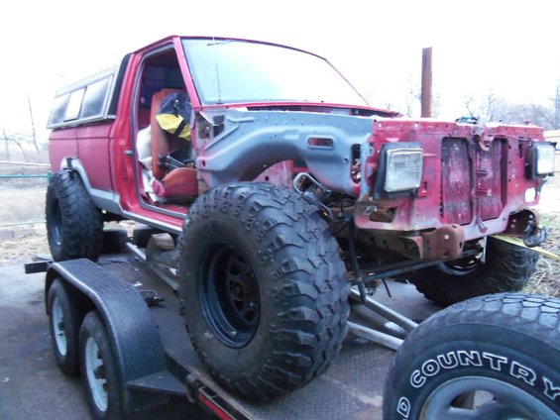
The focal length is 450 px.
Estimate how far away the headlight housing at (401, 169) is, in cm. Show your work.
Edge pixels: (398, 142), (398, 195)
Real size ≈ 19.0 cm
Size in pixels = 195 - 142 = 53 px
Distance = focal length * real size / size in pixels = 450 * 19.0 / 53 = 161.3 cm
